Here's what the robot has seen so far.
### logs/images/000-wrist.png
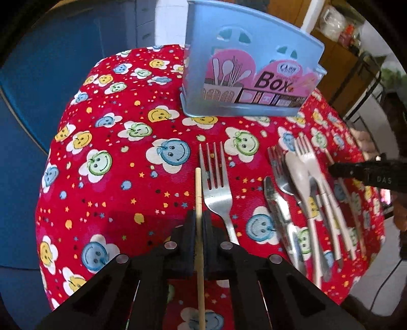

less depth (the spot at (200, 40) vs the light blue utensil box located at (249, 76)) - The spot at (200, 40)
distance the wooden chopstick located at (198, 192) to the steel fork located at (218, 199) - 2 cm
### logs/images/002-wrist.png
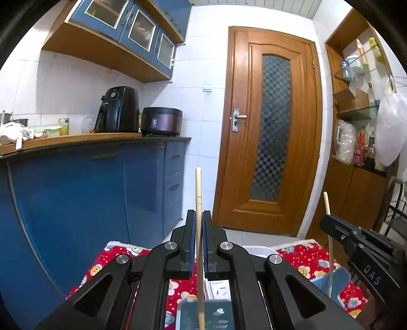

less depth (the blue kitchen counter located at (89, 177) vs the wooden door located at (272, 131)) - The blue kitchen counter
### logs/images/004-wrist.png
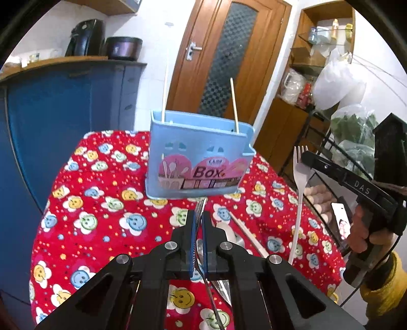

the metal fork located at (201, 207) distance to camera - 13 cm
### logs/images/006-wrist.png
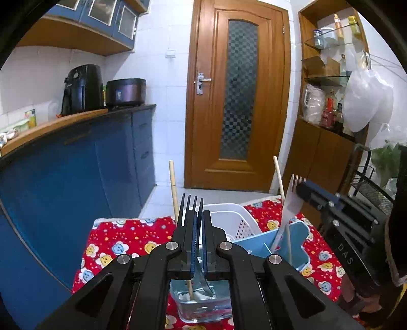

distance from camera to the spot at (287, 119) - 120 cm
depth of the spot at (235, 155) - 139 cm
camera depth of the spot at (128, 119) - 83 cm
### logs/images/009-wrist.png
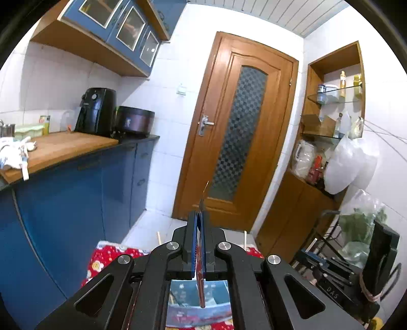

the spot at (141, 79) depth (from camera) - 122 cm
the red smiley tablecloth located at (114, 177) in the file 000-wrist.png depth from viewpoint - 13 cm
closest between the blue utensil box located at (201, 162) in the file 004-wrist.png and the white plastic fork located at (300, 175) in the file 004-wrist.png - The white plastic fork
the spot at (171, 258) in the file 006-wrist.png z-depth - 8 cm
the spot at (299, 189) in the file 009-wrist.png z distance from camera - 101 cm
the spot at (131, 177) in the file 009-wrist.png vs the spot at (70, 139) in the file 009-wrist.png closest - The spot at (70, 139) in the file 009-wrist.png
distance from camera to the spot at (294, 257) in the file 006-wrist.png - 19 cm
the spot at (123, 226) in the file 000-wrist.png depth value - 11 cm
